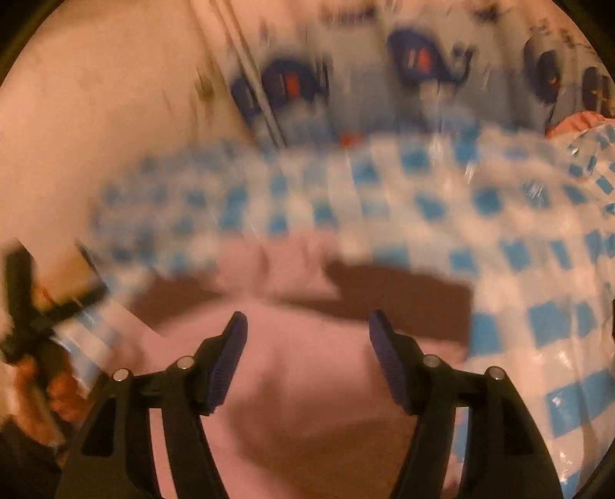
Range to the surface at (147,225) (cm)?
47.8

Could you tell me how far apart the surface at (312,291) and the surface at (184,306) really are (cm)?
22.2

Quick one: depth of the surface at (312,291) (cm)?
30.3

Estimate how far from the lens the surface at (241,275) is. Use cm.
35.2

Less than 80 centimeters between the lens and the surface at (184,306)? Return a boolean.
True

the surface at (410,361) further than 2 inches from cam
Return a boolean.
True

